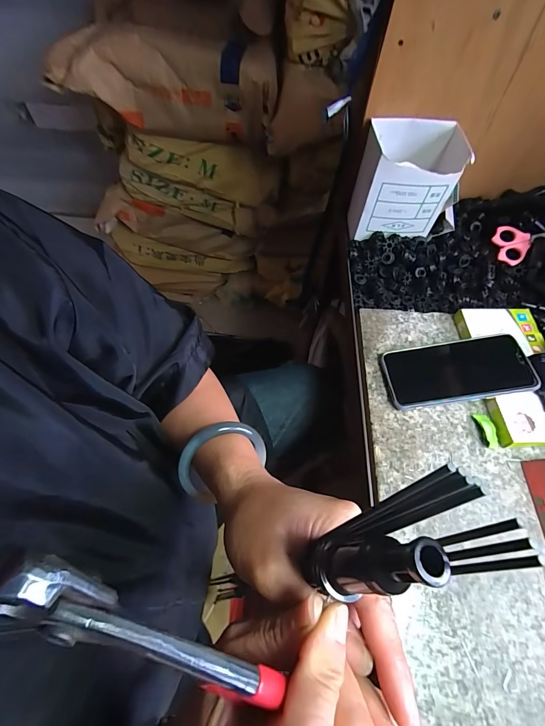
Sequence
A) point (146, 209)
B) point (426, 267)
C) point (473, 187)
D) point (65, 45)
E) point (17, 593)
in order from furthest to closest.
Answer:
point (146, 209) → point (65, 45) → point (473, 187) → point (426, 267) → point (17, 593)

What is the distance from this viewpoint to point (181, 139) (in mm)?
895

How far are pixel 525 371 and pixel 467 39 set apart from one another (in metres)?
0.39

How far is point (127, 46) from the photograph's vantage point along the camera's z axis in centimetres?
73.8

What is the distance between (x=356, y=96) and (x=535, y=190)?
1.151 feet

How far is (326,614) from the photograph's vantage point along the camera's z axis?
142 mm

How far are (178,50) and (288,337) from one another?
917 mm

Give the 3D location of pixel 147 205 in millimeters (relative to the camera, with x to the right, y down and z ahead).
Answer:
(-430, -545, 1126)

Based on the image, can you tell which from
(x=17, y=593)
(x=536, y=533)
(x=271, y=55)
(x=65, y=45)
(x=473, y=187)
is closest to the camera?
(x=17, y=593)

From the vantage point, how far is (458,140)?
0.47 m

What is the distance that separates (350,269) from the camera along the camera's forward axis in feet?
1.66

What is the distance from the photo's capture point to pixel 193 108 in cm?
80.8

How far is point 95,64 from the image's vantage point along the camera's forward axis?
745 millimetres

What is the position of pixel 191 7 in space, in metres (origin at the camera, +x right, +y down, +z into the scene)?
(-0.171, -0.755, 0.677)

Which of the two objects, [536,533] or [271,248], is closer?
[536,533]

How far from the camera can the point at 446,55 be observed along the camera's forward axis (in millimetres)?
386

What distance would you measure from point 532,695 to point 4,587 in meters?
0.39

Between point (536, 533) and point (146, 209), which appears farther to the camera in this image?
point (146, 209)

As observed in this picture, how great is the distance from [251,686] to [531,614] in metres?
0.31

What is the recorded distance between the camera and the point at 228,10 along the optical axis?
2.187 ft

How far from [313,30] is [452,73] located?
54.1cm

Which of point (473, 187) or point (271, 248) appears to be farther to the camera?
point (271, 248)

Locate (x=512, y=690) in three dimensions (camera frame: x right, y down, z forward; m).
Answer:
(0.191, 0.259, 0.277)
